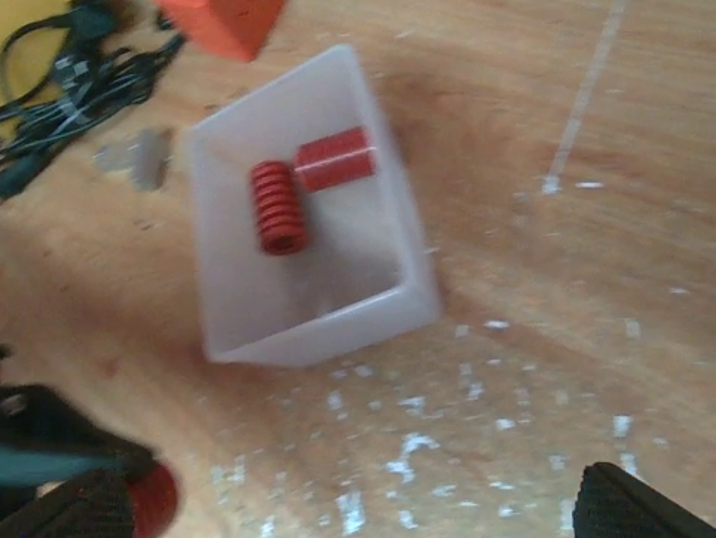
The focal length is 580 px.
Input: What's the distance to point x=577, y=54 from the camera position? A rough figure will do.
Output: 13 inches.
Input: What's the distance to point x=245, y=339 from the camera position? A rough figure will do.
Output: 12 inches.
Input: What's the distance to the red cube at x=220, y=0 from the camera position? A rough figure will do.
Output: 16 inches.
Input: What's the distance to point x=490, y=155 from the camera position? A rough figure will do.
Output: 13 inches.
